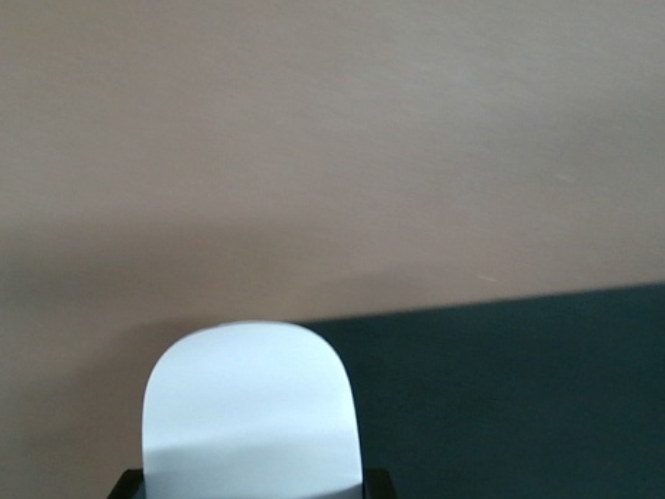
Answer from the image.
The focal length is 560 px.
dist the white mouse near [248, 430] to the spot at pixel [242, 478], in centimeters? 1.3
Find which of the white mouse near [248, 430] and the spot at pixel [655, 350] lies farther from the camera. spot at pixel [655, 350]
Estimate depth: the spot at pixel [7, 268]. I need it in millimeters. 198
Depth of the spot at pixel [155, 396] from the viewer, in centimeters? 13.9
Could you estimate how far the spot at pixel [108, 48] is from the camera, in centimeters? 19.6
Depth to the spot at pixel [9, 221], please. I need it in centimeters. 19.7
